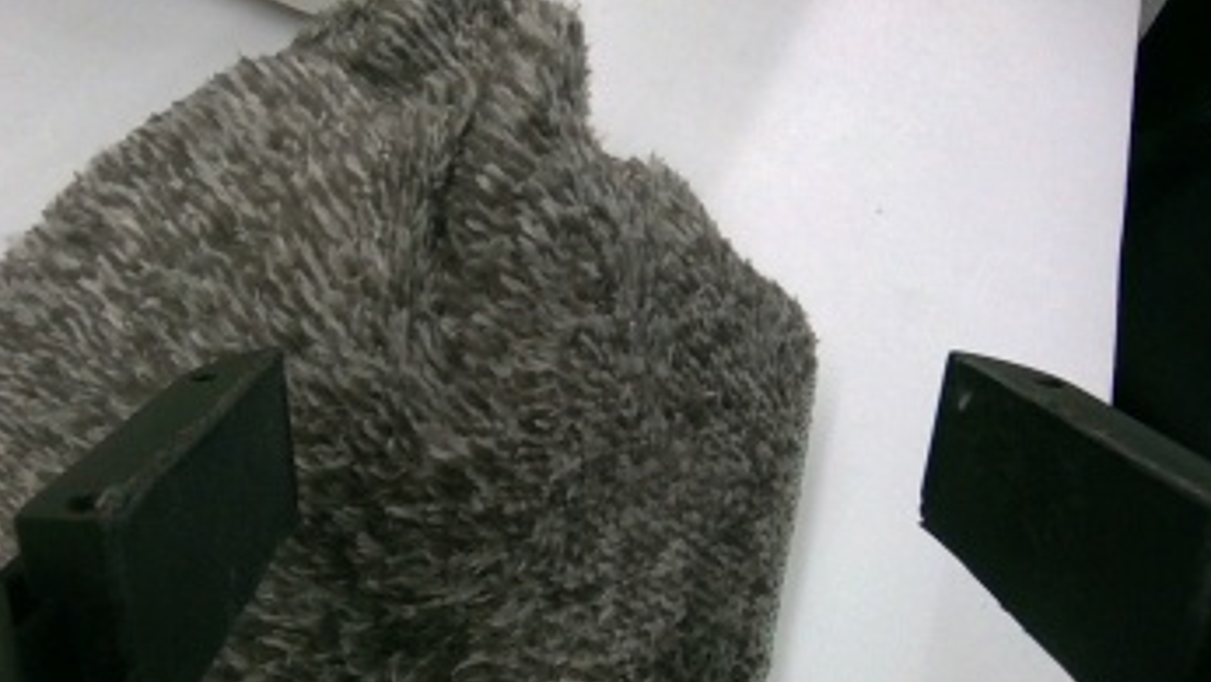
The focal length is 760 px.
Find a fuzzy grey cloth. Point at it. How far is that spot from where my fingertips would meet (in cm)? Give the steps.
Where the fingertips would meet: pixel (607, 386), depth: about 11.4 cm
Fuzzy grey cloth: pixel (397, 389), depth: about 10.4 cm
Forward = object depth - fingertip depth = 10.4 - 11.4 = -1.0 cm
Right of the fingertips: about -2.9 cm
Down from the fingertips: about 0.0 cm
Straight-line distance = sqrt(forward^2 + right^2 + down^2) = sqrt((-1.0)^2 + (-2.9)^2 + 0.0^2) = 3.1 cm
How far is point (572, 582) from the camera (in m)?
0.111
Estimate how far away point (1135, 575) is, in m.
0.067
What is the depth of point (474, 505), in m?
0.102
